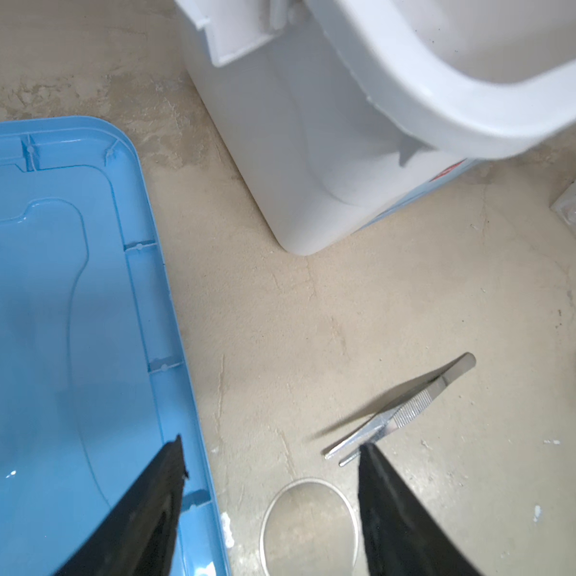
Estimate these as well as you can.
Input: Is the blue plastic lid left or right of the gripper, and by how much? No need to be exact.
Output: 14 centimeters left or so.
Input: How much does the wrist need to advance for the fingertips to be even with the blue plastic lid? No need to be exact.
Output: The blue plastic lid is 8 centimeters ahead.
